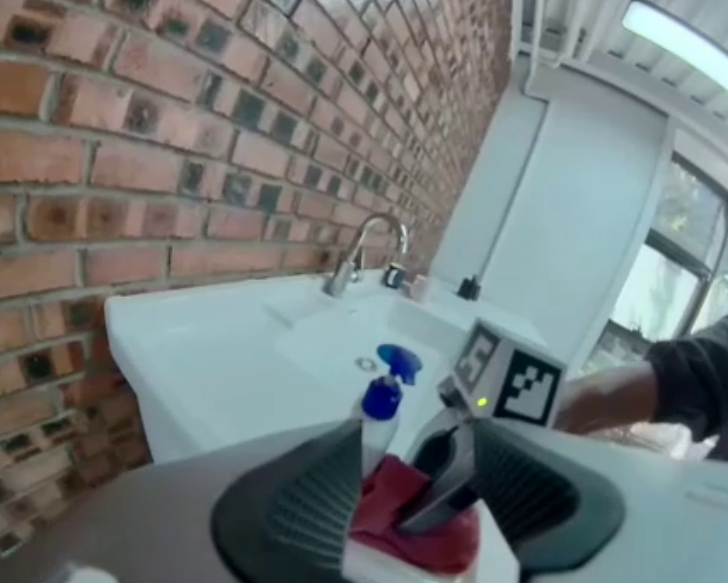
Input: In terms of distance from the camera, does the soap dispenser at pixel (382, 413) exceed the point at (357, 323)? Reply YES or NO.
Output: NO
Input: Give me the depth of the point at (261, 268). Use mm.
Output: It's 529 mm away.
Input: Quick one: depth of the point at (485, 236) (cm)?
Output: That's 173.4 cm.
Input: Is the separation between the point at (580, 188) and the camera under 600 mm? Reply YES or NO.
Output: NO
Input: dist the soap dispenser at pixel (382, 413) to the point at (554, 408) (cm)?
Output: Somewhere around 13.5 cm.
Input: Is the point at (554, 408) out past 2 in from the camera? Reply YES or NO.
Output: YES
